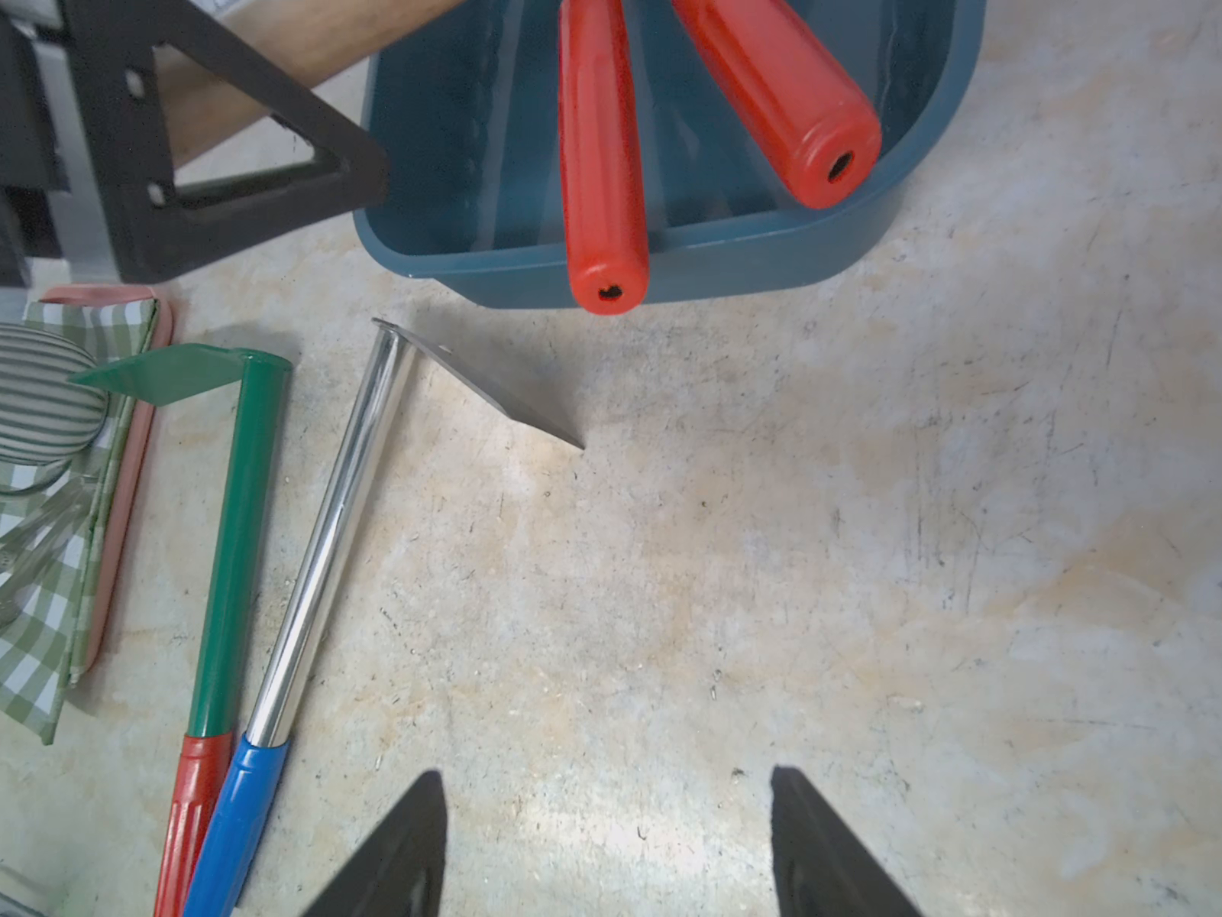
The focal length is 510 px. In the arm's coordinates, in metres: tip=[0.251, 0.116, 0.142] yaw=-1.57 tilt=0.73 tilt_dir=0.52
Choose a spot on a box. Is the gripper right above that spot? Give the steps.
Box: pixel (722, 253)
Where the gripper would land: (742, 664)
Error right in the picture ≈ 0.009 m (as if seen from straight overhead; perspective puts the point's pixel left of the landing spot)
Error up in the picture ≈ 0.134 m
Picture right, in the arm's axes = (cos(yaw), sin(yaw)) = (cos(-1.57), sin(-1.57)) = (0.001, -1.000)
Picture up, in the arm's axes = (-sin(yaw), cos(yaw)) = (1.000, 0.001)
Move = error right · picture right + error up · picture up = 0.009 · (0.001, -1.000) + 0.134 · (1.000, 0.001) = (0.134, -0.009) m
Goal = tip + move = (0.251, 0.116) + (0.134, -0.009) = (0.385, 0.107) m
Length of the move = √(0.134² + (-0.009)²) = 0.134 m
Lined up (within 0.02 m)? 0.134 ≥ 0.02, so no
